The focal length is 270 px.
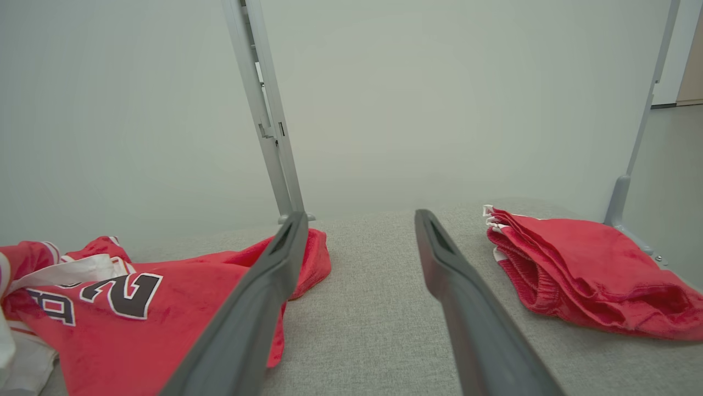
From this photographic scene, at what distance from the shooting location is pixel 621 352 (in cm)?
20.2

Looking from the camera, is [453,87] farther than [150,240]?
No

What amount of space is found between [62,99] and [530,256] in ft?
3.398

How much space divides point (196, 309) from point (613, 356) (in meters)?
0.357

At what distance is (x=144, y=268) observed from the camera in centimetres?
34.4

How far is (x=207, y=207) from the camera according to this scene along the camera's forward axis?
30.66 inches

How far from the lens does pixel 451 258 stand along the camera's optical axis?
0.081m

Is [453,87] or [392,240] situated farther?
[453,87]

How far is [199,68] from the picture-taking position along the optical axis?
2.081 ft

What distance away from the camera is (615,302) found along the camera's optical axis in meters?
0.208

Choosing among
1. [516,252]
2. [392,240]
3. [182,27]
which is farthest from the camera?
[182,27]

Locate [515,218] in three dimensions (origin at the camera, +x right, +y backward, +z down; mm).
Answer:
(180, -290, 24)

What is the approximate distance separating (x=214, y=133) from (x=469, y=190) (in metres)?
0.710

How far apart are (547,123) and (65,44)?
1.219 meters

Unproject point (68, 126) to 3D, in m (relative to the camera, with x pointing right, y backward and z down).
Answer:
(-0.743, -0.681, -0.186)

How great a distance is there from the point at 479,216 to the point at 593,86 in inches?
22.95

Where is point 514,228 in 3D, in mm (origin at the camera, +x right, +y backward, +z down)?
(175, -284, 34)

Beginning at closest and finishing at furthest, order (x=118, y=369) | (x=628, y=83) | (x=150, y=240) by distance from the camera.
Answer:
(x=118, y=369)
(x=628, y=83)
(x=150, y=240)

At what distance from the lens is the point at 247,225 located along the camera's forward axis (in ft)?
2.639

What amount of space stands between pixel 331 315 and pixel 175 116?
2.210 feet

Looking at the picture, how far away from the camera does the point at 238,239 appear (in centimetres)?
43.8

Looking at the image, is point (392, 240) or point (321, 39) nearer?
point (392, 240)

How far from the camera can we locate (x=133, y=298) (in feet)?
0.830
